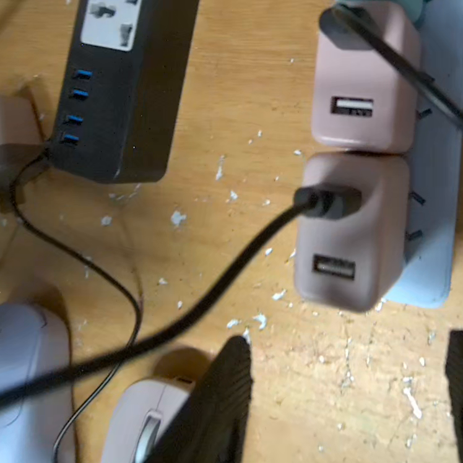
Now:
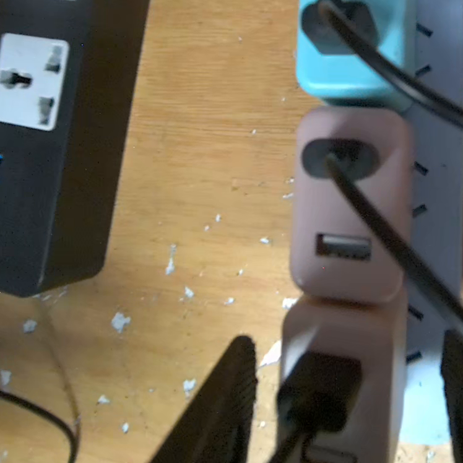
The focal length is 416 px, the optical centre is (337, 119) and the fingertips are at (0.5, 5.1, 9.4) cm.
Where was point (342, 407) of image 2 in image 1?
[342, 206]
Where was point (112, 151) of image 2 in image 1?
[176, 74]
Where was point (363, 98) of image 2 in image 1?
out of view
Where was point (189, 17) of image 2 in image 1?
out of view
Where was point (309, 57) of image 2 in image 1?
out of view
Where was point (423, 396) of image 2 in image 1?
[422, 269]
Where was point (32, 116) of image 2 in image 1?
[115, 39]
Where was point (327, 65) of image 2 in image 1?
out of view
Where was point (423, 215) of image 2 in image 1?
[427, 117]
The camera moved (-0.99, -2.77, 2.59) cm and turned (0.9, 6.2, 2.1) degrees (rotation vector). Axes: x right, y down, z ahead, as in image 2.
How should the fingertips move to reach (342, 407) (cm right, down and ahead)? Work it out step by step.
Match in image 1: (342, 206)
Lens distortion: small
With the camera's turn undone = (342, 206) rotated by (-0.9, -6.2, -2.1) degrees = (300, 214)
Disparity in y = 214 - 407 = -193 px
Pixels from centre = 214 - 119 = 95 px
Depth = (focal length · move down - pixels from centre · move ahead) / disparity = (416 · (-2.77) - 95 · 2.59) / (-193) = (-1152.32 - 246.05) / (-193) = -1398.37 / (-193) = 7.2 cm
Right of the camera ≈ 0.1 cm
Down from the camera ≈ 4.7 cm
From the fingertips = (right, down, depth) - fingertips = (0.1, 4.7, 7.2) - (0.5, 5.1, 9.4) = (-0.4, -0.4, -2.2) cm
Between the fingers? maybe
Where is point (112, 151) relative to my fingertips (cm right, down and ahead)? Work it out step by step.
Match in image 1: (176, 74)
Lens distortion: small, but non-square pixels can throw off triangulation
Estimated depth ≈ 18.2 cm
Right of the camera = (x - centre x) · depth / focal length = (112 - 337) · 18.2 / 416 = -9.8 cm
Down from the camera = (y - centre y) · depth / focal length = (151 - 119) · 18.2 / 416 = 1.4 cm
From the fingertips = (right, down, depth) - fingertips = (-9.8, 1.4, 18.2) - (0.5, 5.1, 9.4) = (-10.3, -3.7, 8.8) cm
Between the fingers? no
